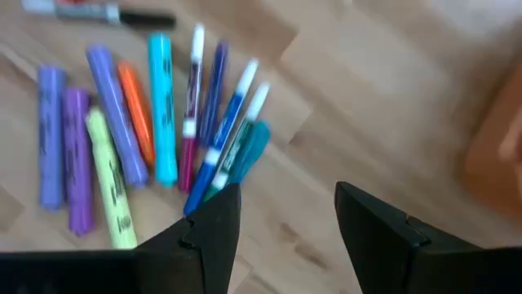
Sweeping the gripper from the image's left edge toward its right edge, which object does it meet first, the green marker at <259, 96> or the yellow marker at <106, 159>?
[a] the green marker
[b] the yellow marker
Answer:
[b]
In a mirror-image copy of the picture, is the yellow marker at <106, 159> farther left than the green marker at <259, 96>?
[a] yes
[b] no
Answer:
[b]
